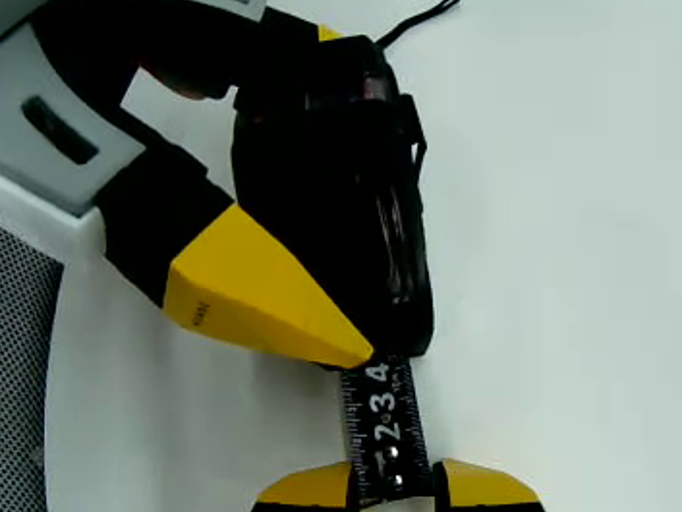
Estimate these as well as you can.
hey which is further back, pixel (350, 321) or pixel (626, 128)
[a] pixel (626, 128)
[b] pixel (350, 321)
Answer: [a]
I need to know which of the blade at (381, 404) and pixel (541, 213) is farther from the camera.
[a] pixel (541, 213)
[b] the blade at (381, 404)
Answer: [a]
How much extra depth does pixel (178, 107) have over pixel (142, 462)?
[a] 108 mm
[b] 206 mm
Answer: [a]
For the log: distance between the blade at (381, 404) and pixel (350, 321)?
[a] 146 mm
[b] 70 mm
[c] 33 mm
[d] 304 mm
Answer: [c]
